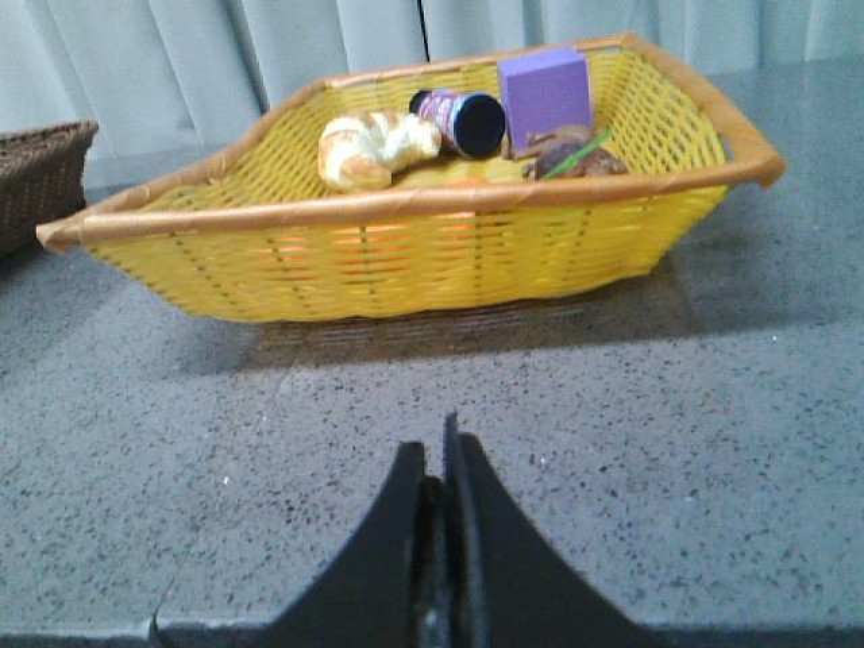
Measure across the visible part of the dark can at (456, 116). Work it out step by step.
Actual size ~ 4.2 cm
Opposite edges: (454, 150), (459, 92)
Size in the image = sqrt((459 - 454)**2 + (150 - 92)**2) = 58 px
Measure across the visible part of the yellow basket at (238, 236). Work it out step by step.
Actual size ~ 28.0 cm
Opposite edges: (47, 246), (765, 139)
Size in the image = sqrt((765 - 47)**2 + (246 - 139)**2) = 726 px
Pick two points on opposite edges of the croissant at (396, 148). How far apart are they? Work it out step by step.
Actual size ~ 9.1 cm
Opposite edges: (319, 152), (439, 147)
Size in the image = sqrt((439 - 319)**2 + (152 - 147)**2) = 120 px
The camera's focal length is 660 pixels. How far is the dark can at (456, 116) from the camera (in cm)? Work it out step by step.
Distance = focal length * actual size / size in the image = 660 * 4.2 / 58 = 47.8 cm
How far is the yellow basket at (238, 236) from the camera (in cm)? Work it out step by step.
Distance = focal length * actual size / size in the image = 660 * 28.0 / 726 = 25.5 cm
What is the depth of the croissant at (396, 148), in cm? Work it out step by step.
Distance = focal length * actual size / size in the image = 660 * 9.1 / 120 = 50.0 cm
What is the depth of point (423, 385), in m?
0.28
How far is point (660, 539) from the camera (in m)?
0.19
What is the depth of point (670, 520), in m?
0.20
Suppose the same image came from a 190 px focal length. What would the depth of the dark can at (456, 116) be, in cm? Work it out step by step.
Distance = focal length * actual size / size in the image = 190 * 4.2 / 58 = 13.8 cm
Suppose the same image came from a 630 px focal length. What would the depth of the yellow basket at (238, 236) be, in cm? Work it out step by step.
Distance = focal length * actual size / size in the image = 630 * 28.0 / 726 = 24.3 cm
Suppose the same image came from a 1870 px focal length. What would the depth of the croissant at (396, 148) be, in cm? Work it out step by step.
Distance = focal length * actual size / size in the image = 1870 * 9.1 / 120 = 141.8 cm
